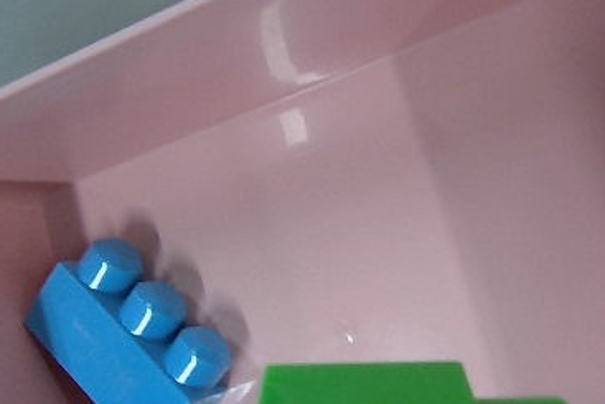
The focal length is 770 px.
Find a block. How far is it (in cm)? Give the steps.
Location: (107, 327)
Edge pixels: (82, 390), (180, 296)
Size in pixels = √((180 − 82)² + (390 − 296)²) = 136 px
True size ≈ 6.3 cm
Distance from the camera = focal length × true size / size in pixels = 770 × 6.3 / 136 = 35.7 cm
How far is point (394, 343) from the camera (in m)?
0.341
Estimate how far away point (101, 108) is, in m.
0.315
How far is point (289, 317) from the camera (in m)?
0.358
